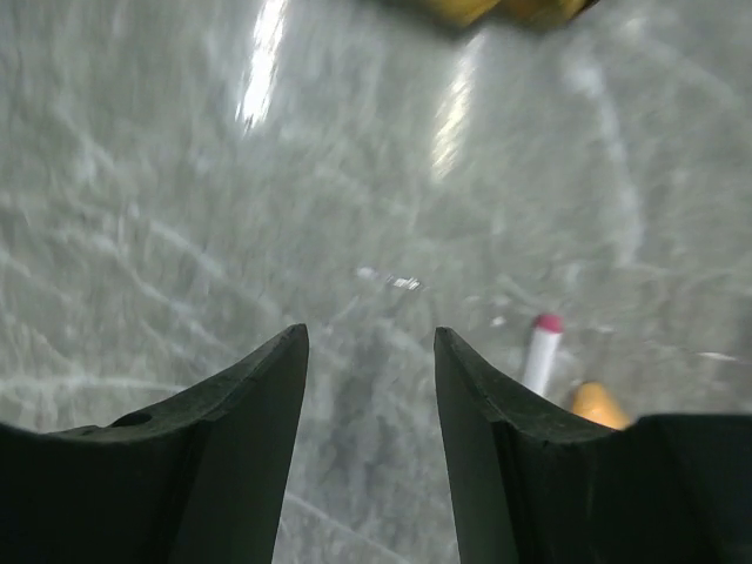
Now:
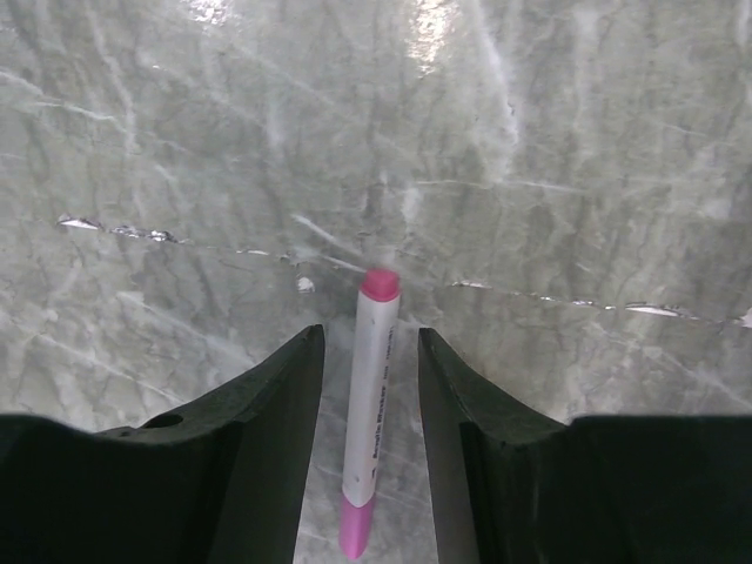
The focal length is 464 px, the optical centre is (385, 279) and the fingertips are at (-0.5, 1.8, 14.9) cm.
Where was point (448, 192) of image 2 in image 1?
[595, 268]
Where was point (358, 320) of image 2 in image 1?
[532, 348]
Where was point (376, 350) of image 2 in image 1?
[545, 369]
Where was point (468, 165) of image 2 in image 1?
[607, 253]
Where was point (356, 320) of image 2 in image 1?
[530, 348]
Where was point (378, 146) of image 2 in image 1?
[556, 238]
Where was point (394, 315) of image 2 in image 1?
[555, 346]
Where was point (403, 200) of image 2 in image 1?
[567, 271]
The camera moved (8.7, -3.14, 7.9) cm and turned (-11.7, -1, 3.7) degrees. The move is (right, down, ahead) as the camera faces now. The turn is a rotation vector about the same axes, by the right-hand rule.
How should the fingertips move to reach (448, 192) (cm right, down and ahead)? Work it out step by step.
Same point in image 1: (595, 268)
Lens distortion: small
Without the rotation = (595, 268) rotated by (11.7, 1, -3.7) degrees = (607, 156)
Parallax in x = 607 - 448 = 159 px
Pixels from centre = 607 - 385 = 222 px
Depth = (focal length * move right - pixels from centre * move ahead) / parallax = (464 * 8.7 - 222 * 7.9) / 159 = (4036.8 - 1753.8) / 159 = 2283 / 159 = 14.4 cm
Right of the camera = (x - centre x) * depth / focal length = (448 - 385) * 14.4 / 464 = 2.0 cm
Down from the camera = (y - centre y) * depth / focal length = (192 - 279) * 14.4 / 464 = -2.7 cm
Offset = (right, down, depth) - fingertips = (2.0, -2.7, 14.4) - (-0.5, 1.8, 14.9) = (2.5, -4.5, -0.5) cm
Between the fingers? no
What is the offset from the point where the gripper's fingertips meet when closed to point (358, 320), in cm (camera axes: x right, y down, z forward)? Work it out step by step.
Same point in image 1: (532, 348)
Lens distortion: small
Without the rotation = (532, 348) rotated by (11.7, 1, -3.7) degrees = (541, 243)
Parallax in x = 541 - 358 = 183 px
Pixels from centre = 541 - 385 = 156 px
Depth = (focal length * move right - pixels from centre * move ahead) / parallax = (464 * 8.7 - 156 * 7.9) / 183 = (4036.8 - 1232.4) / 183 = 2804.4 / 183 = 15.3 cm
Right of the camera = (x - centre x) * depth / focal length = (358 - 385) * 15.3 / 464 = -0.9 cm
Down from the camera = (y - centre y) * depth / focal length = (320 - 279) * 15.3 / 464 = 1.4 cm
Offset = (right, down, depth) - fingertips = (-0.9, 1.4, 15.3) - (-0.5, 1.8, 14.9) = (-0.4, -0.4, 0.4) cm
Between the fingers? maybe
